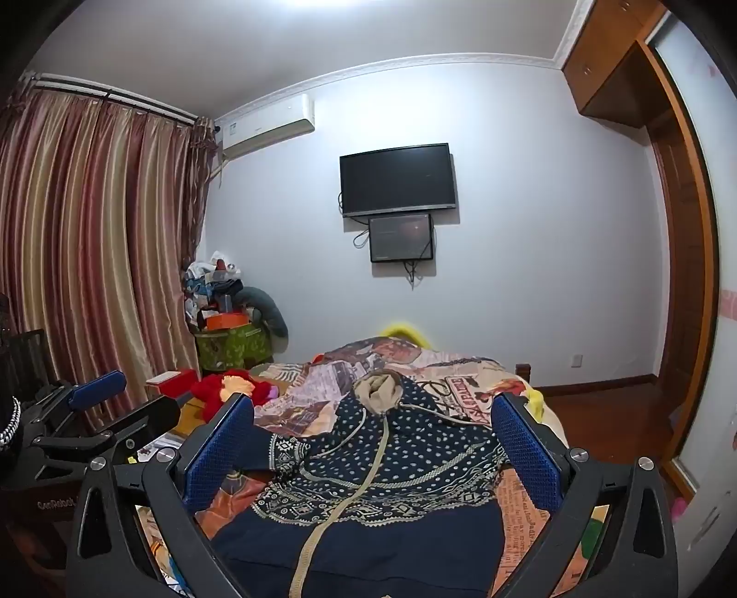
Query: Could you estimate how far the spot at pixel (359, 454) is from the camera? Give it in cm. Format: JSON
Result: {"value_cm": 57.0}
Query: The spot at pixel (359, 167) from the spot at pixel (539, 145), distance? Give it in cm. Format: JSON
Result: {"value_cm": 125.0}
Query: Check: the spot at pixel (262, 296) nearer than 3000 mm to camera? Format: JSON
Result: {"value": true}
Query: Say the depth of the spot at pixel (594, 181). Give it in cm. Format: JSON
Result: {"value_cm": 134.2}
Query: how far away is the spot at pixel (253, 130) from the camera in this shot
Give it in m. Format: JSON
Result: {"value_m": 1.773}
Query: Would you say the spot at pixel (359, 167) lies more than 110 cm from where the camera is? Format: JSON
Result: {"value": true}
